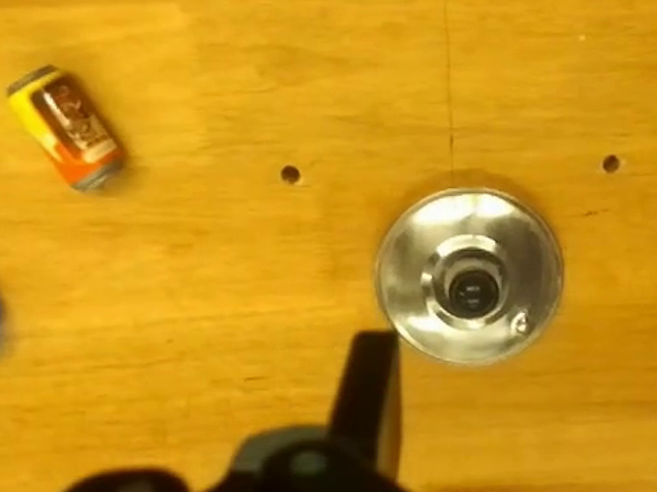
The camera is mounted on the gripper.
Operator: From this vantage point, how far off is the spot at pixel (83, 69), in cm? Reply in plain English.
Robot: The spot at pixel (83, 69) appears at a camera distance of 48.5 cm.
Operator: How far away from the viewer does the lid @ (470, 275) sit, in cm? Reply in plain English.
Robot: The lid @ (470, 275) sits 47.1 cm from the camera.
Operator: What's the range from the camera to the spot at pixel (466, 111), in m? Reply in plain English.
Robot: From the lens, the spot at pixel (466, 111) is about 0.469 m away.
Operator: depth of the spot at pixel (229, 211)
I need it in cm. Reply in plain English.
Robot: The estimated depth of the spot at pixel (229, 211) from the camera is 49.7 cm.
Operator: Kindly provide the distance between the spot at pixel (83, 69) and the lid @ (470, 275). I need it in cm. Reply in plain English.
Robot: The straight-line distance between the spot at pixel (83, 69) and the lid @ (470, 275) is 20.9 cm.
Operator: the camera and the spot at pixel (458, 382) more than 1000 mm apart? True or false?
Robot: False.
